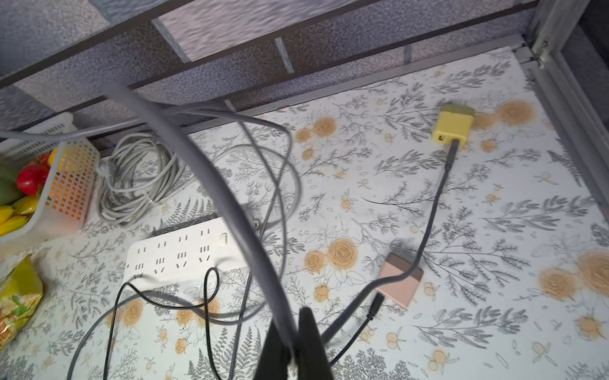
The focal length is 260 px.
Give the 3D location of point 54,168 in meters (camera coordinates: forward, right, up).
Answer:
(0.466, -0.488, 0.039)

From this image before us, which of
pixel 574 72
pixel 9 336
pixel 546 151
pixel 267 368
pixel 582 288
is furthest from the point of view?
pixel 9 336

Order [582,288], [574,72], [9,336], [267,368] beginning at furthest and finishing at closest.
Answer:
[9,336]
[574,72]
[582,288]
[267,368]

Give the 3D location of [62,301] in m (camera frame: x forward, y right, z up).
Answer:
(0.467, -0.462, -0.198)

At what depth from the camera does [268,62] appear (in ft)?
1.494

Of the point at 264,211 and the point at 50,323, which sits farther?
the point at 50,323

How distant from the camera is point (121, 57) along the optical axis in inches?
16.84

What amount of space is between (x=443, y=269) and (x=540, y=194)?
0.139 m

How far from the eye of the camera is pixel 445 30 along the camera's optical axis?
420mm

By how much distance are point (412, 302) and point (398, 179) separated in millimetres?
148

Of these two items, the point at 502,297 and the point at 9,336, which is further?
the point at 9,336

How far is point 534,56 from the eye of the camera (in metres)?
0.409

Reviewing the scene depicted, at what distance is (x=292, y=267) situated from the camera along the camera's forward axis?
0.368 meters

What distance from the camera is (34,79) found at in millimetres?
454

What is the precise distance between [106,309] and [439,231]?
1.787 ft

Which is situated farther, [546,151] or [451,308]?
[546,151]

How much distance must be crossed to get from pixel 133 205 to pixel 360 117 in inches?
17.76

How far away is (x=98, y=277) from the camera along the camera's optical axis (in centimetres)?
46.4

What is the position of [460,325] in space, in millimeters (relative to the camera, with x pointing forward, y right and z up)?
(294, 167, -136)

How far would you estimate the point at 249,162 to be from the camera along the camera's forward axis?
462mm

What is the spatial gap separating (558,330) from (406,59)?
0.403m

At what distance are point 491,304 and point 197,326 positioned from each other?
1.228 feet

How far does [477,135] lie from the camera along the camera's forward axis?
0.363m
